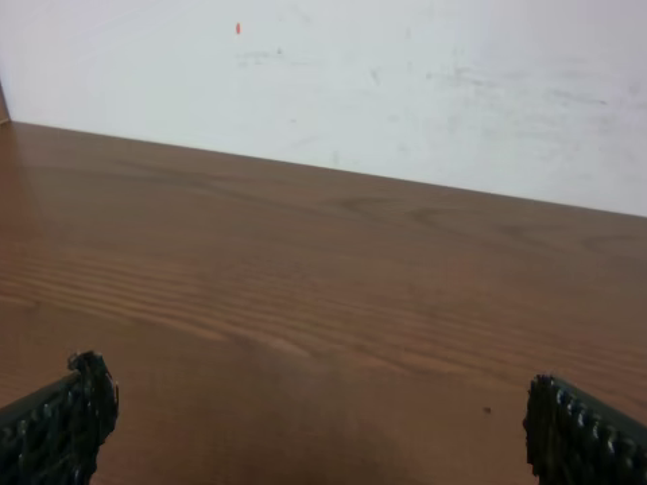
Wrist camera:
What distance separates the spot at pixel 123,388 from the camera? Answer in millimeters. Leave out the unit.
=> 280
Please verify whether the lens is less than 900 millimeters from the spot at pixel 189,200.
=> Yes.
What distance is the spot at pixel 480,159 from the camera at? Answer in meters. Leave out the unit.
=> 0.581
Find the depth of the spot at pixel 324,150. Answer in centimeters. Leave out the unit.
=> 60.4
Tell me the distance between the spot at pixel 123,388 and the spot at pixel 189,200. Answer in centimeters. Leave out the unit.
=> 26.3
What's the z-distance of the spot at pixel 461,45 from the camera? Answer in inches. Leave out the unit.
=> 20.3
